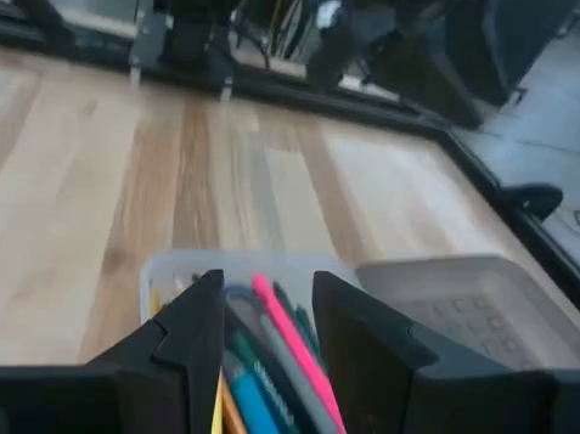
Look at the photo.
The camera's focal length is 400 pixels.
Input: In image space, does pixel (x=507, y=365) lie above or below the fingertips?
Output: below
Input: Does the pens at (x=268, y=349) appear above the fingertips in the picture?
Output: no
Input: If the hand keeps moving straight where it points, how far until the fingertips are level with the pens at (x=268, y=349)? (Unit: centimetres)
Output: 7.7 centimetres
